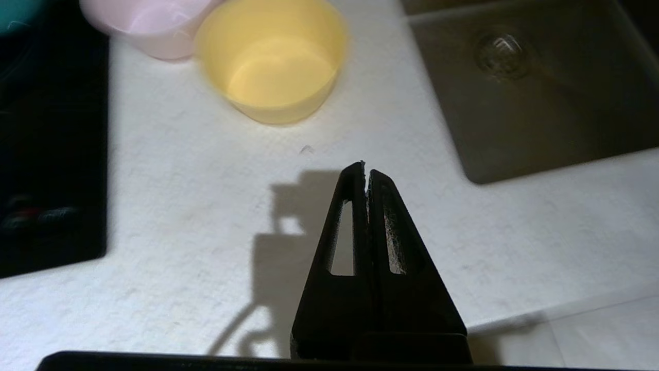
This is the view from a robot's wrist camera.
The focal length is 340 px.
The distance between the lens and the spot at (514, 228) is 25.6 cm.
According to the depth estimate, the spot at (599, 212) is 25.9 cm from the camera.
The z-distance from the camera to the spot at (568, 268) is 24.5 cm.
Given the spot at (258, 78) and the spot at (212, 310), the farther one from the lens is the spot at (258, 78).
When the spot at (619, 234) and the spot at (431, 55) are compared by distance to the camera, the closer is the spot at (619, 234).
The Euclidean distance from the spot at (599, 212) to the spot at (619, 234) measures 2.0 cm.
